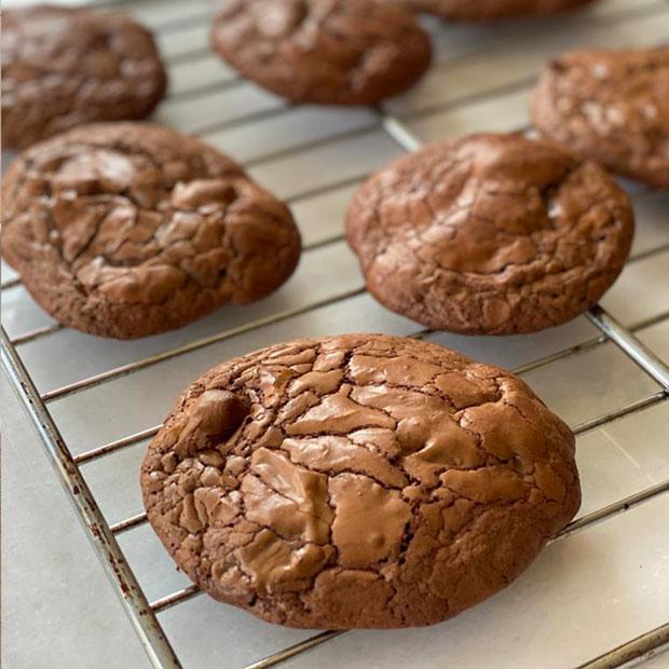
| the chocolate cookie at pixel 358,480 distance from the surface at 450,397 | 3.1 centimeters |
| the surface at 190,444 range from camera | 36.2 centimeters |
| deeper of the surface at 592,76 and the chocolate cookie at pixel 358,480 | The surface at 592,76 |
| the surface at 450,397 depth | 36.5 centimeters |
